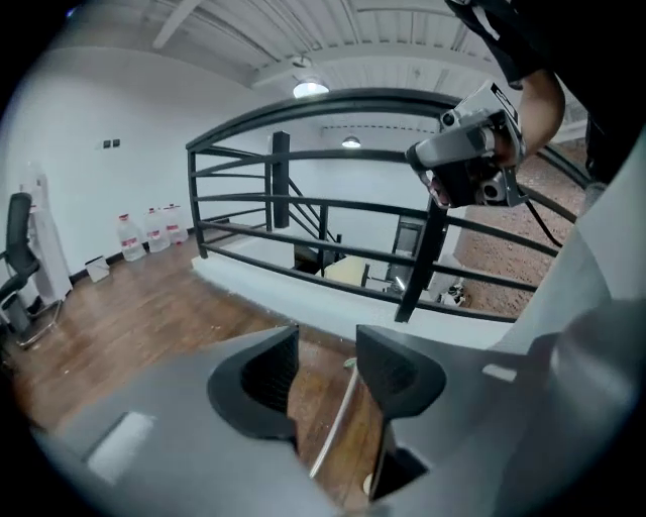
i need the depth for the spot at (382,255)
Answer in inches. About 22.2 inches from the camera.
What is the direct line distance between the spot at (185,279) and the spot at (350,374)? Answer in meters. Roughly 1.238 meters in a straight line.
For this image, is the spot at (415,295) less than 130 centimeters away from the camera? Yes.
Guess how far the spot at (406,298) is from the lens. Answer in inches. It's 23.0 inches away.
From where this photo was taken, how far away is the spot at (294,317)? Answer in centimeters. Looks like 76.4 centimeters.
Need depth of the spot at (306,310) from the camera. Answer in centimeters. 73.6 centimeters.
